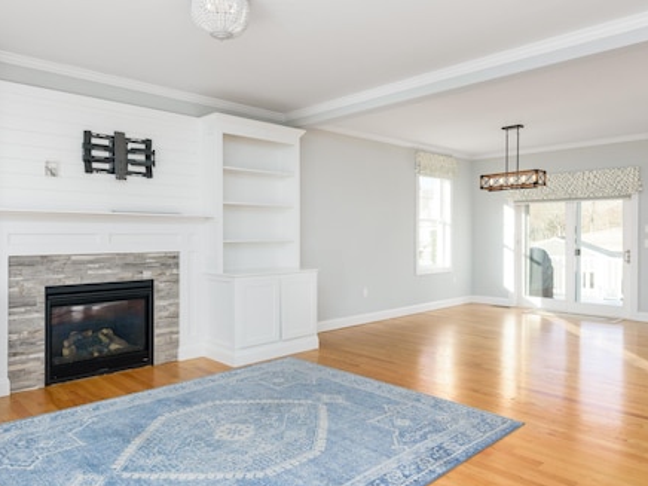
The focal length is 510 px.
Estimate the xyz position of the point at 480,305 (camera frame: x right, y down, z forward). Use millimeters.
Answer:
(2674, 1061, 8733)

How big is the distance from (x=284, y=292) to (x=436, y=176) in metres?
3.92

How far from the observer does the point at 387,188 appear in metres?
7.33

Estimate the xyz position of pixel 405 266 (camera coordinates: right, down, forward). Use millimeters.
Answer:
(1216, 354, 7667)

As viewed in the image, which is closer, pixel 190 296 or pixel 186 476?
pixel 186 476

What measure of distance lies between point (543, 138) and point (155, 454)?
22.1ft

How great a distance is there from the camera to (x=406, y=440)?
3094mm

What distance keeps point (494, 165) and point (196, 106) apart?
5.57m

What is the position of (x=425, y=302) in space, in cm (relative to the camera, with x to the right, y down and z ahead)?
(161, 94, 808)

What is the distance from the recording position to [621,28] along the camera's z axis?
3.31 metres

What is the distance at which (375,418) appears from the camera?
345cm

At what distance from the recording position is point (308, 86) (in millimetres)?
4824

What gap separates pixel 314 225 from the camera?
6379mm

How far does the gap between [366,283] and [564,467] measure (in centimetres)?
438

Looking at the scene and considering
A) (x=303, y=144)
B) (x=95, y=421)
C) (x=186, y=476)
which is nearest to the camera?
(x=186, y=476)

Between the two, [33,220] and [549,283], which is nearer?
[33,220]

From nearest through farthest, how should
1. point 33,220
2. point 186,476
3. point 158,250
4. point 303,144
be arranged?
1. point 186,476
2. point 33,220
3. point 158,250
4. point 303,144

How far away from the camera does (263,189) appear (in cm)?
581

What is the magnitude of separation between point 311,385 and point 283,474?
1.52 m

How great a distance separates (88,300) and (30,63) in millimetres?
2027

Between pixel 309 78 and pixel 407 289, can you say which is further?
pixel 407 289

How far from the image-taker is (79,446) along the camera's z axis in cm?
299

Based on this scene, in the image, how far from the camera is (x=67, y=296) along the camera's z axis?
4.31m
